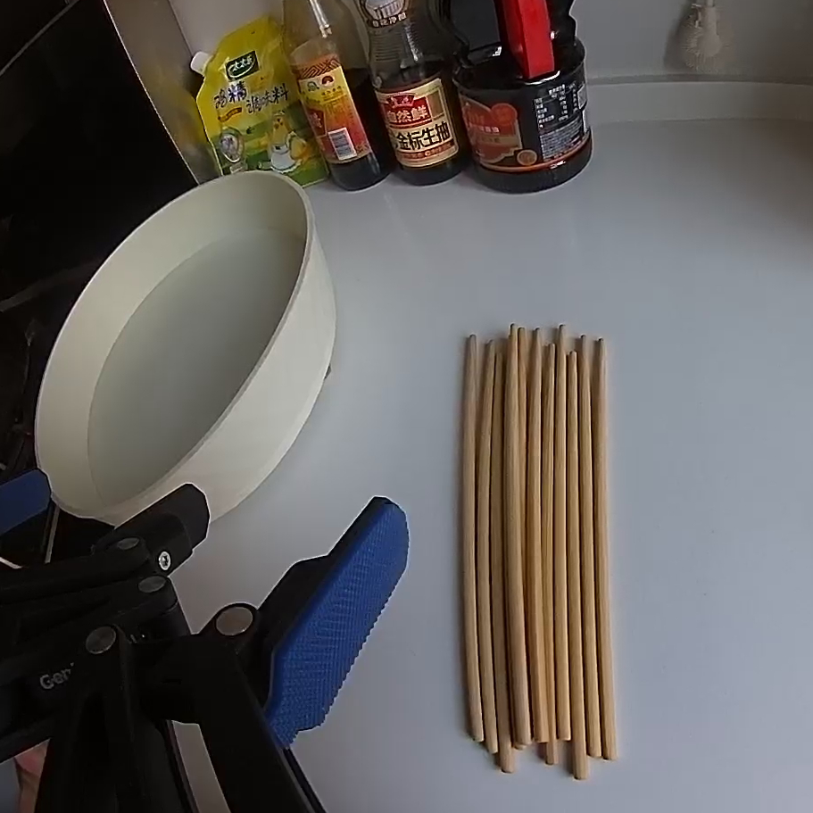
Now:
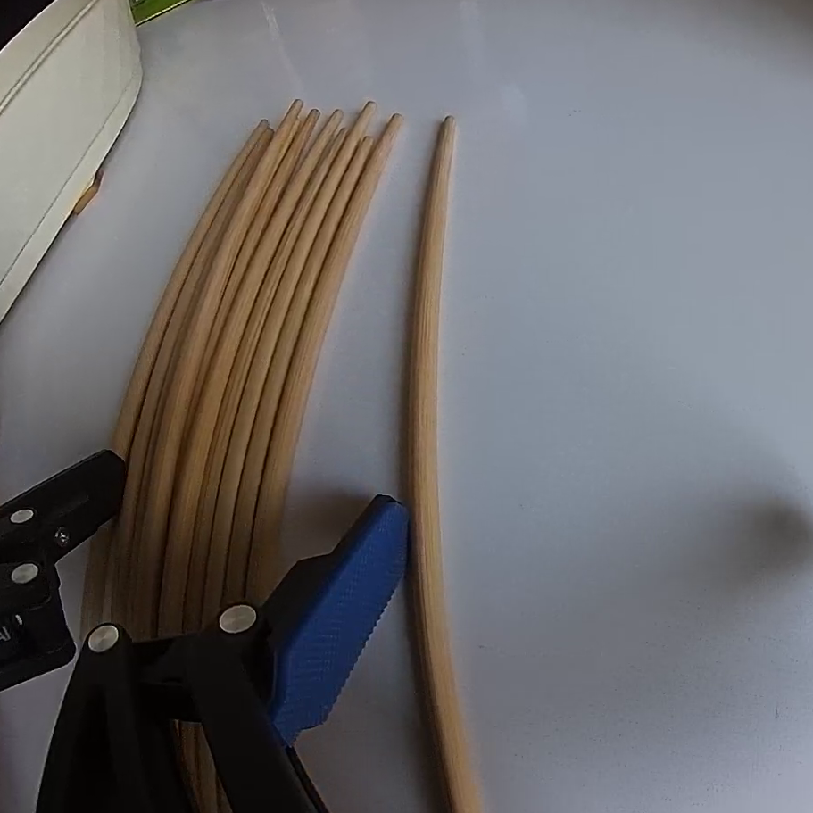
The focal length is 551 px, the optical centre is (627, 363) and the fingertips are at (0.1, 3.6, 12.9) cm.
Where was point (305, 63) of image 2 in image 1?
[448, 262]
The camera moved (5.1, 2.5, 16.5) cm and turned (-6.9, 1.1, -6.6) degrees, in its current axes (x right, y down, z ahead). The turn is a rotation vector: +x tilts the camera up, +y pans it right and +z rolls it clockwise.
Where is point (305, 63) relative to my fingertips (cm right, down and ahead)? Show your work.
Same point in image 1: (448, 262)
Lens distortion: too large to triangulate
Estimated depth ≈ 19.2 cm
Right of the camera ≈ -14.8 cm
Down from the camera ≈ -13.7 cm
From the fingertips = (right, down, depth) − fingertips = (-14.8, -13.7, 19.2) − (0.1, 3.6, 12.9) = (-14.9, -17.3, 6.3) cm
Between the fingers? no
